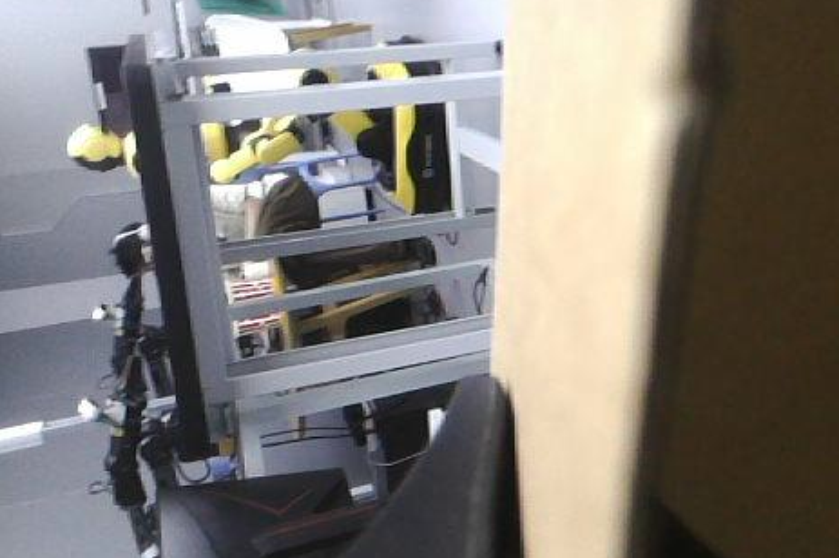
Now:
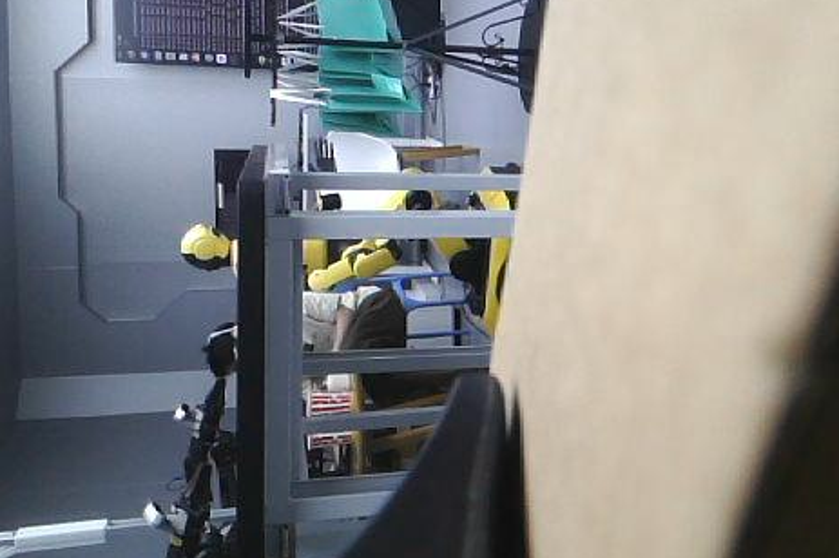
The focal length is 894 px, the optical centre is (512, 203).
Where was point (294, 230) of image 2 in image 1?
[190, 116]
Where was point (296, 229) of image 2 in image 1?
[192, 114]
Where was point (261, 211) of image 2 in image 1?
[152, 97]
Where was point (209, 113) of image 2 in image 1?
[73, 8]
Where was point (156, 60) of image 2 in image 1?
out of view
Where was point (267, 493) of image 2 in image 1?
[203, 376]
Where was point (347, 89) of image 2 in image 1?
out of view
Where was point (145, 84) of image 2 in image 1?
out of view
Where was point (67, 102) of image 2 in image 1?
out of view
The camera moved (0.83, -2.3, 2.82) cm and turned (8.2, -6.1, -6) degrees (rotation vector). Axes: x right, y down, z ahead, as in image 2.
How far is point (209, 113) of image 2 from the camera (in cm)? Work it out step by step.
Same point in image 1: (73, 8)
Lens distortion: small
Corrected for the turn = (73, 8) rotated by (-8.2, 6.1, 6) degrees = (209, 107)
Disparity in y = 107 - 113 = -6 px, too small to triangulate
Depth by eye ≈ 566.8 cm
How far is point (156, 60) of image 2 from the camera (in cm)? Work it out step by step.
Same point in image 1: out of view, so can't triangulate
Depth by eye ≈ 555.1 cm
